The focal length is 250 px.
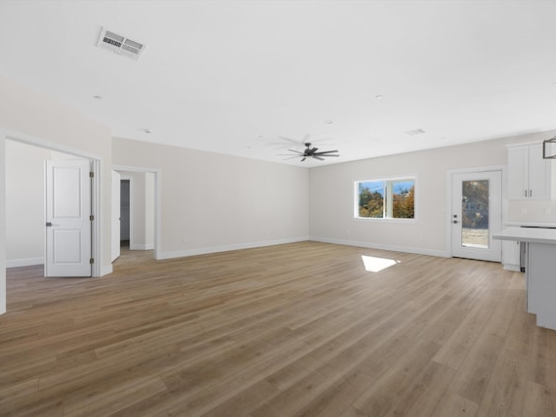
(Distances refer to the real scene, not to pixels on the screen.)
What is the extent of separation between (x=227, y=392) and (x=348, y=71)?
10.9 feet

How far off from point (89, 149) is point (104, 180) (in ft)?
1.99

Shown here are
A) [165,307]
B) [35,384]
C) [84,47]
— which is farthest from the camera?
[165,307]

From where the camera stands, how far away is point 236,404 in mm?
1593

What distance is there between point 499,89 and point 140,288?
5915 millimetres

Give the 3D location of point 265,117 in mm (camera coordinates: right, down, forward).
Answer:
(-229, -1613, 4401)

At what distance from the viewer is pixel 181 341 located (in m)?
2.37

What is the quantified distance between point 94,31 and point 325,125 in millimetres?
3642

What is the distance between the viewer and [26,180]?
5.52 m

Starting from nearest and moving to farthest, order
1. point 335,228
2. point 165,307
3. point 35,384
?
point 35,384
point 165,307
point 335,228

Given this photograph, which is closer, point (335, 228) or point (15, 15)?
point (15, 15)

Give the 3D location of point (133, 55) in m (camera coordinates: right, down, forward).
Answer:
(-1.52, -1.61, 2.60)

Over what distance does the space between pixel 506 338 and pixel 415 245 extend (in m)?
4.76

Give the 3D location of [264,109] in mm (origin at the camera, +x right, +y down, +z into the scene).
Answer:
(-227, -1610, 4045)

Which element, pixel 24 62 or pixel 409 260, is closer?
pixel 24 62

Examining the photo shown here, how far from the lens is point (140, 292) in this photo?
3.75 metres

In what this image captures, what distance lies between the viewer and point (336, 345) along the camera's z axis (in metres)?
2.30

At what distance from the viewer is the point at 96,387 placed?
1.75 meters

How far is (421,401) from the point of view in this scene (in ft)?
5.33

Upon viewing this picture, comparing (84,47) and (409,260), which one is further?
(409,260)

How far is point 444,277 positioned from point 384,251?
2.72 m

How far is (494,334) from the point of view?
99.3 inches

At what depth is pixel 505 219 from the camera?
5483 mm
